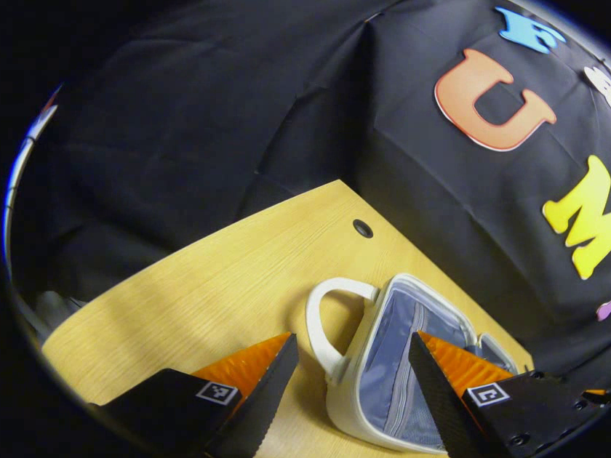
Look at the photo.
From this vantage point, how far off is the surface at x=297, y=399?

Somewhere near 15.1 cm.

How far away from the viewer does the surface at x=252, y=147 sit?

Roughly 54.9 cm from the viewpoint.

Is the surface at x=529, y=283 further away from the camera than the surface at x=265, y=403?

yes

